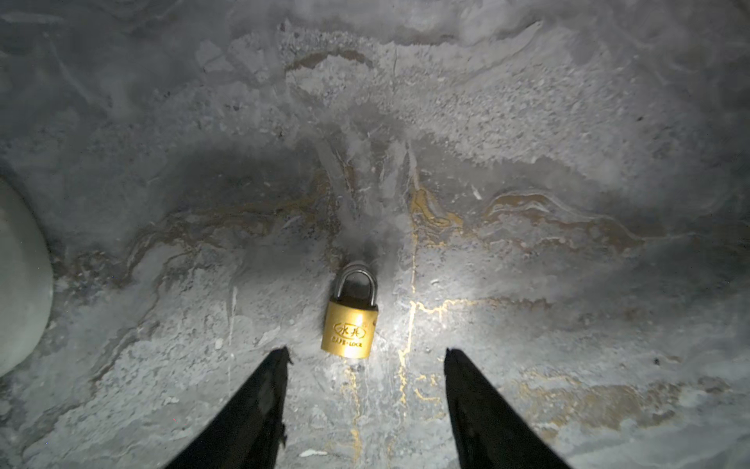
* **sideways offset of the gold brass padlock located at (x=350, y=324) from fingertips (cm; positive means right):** -0.8
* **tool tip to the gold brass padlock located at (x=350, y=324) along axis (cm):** 2.9
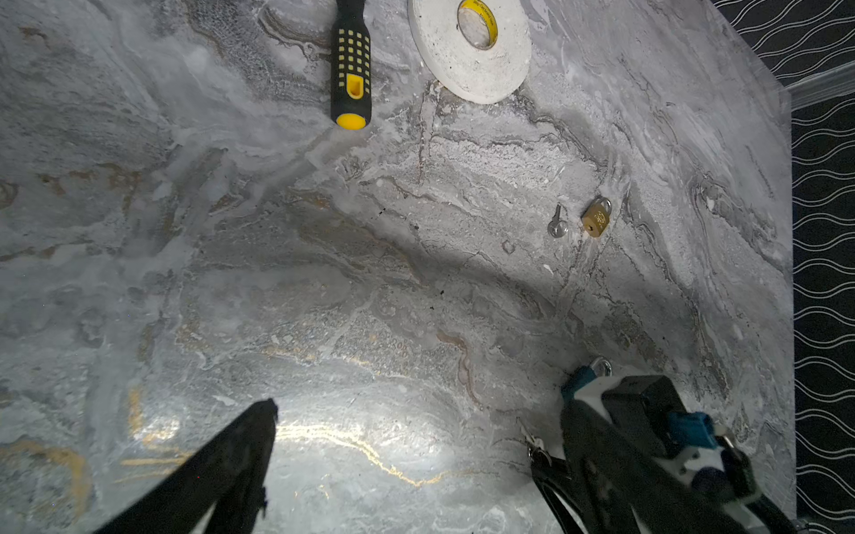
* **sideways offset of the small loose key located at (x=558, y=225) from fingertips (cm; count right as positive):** 13.5
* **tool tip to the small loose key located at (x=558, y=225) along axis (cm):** 20.4
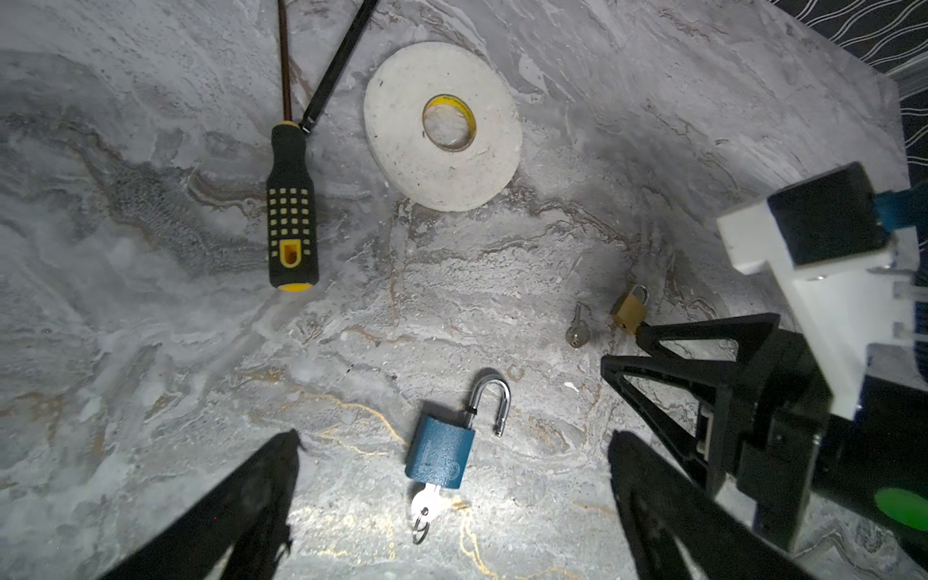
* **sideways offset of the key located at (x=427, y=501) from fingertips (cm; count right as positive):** -1.7
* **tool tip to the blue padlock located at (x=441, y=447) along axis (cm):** 7.3
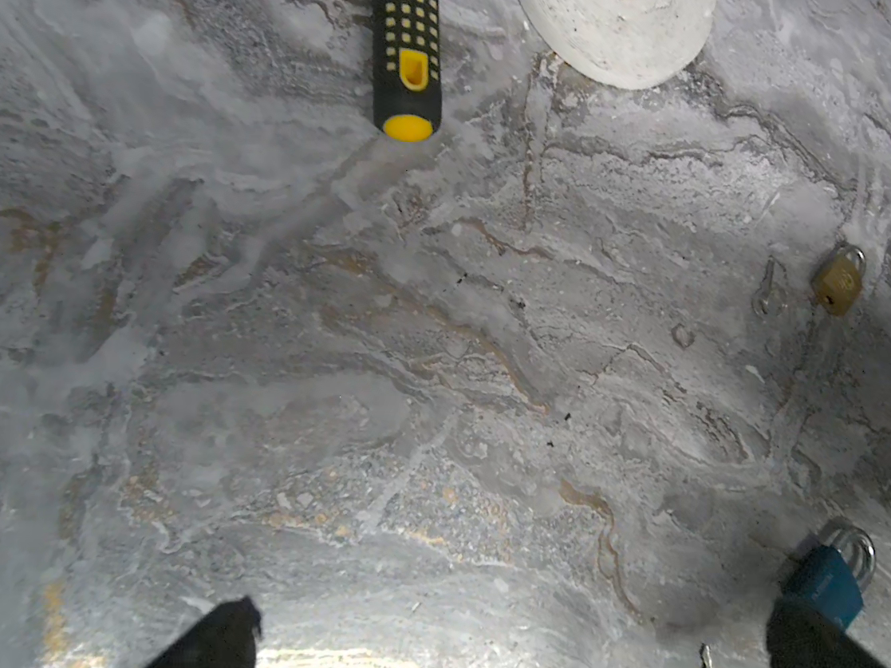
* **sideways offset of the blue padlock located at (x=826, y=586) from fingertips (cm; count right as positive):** 16.1
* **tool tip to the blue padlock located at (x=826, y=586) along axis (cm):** 12.7
